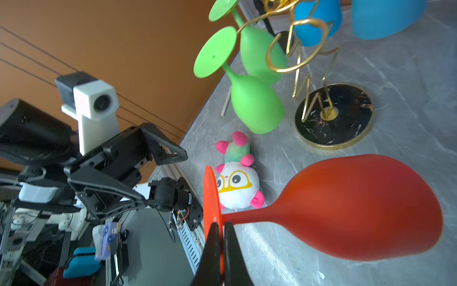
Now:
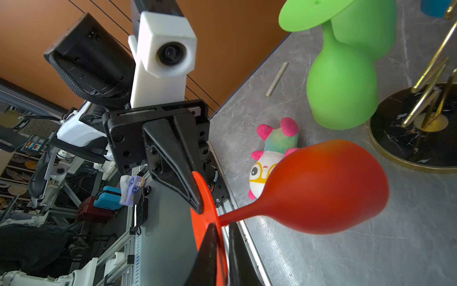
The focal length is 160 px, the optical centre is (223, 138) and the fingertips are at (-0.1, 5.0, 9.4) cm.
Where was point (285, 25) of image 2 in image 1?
[197, 73]
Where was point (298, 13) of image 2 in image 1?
[204, 65]
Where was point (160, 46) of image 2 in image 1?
[94, 101]
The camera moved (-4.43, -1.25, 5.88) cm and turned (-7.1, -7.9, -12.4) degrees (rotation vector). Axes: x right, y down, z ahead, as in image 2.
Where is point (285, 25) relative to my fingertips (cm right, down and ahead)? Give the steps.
Match in image 1: (197, 73)
Lens distortion: small
With the camera's turn undone = (197, 73) rotated by (7.1, 7.9, 12.4) degrees = (236, 47)
Shift in x = 236 - 285 = -49 px
Pixels from centre = 236 - 223 = 13 px
Depth = (focal length × move right - pixels from centre × move ahead) / shift = (160 × (-4.43) - 13 × 5.88) / (-49) = (-708.8 - 76.44) / (-49) = -785.24 / (-49) = 16.0 cm
Right of the camera ≈ 6.2 cm
Down from the camera ≈ -10.5 cm
From the fingertips = (right, down, depth) - fingertips = (6.2, -10.5, 16.0) - (-0.1, 5.0, 9.4) = (6.3, -15.5, 6.6) cm
Between the fingers? no
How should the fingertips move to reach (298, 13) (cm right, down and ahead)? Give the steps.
Match in image 1: (204, 65)
Lens distortion: small
With the camera's turn undone = (204, 65) rotated by (7.1, 7.9, 12.4) degrees = (245, 39)
Shift in x = 245 - 298 = -53 px
Pixels from centre = 245 - 223 = 22 px
Depth = (focal length × move right - pixels from centre × move ahead) / shift = (160 × (-4.43) - 22 × 5.88) / (-53) = (-708.8 - 129.36) / (-53) = -838.16 / (-53) = 15.8 cm
Right of the camera ≈ 7.5 cm
Down from the camera ≈ -11.5 cm
From the fingertips = (right, down, depth) - fingertips = (7.5, -11.5, 15.8) - (-0.1, 5.0, 9.4) = (7.6, -16.5, 6.4) cm
Between the fingers? no
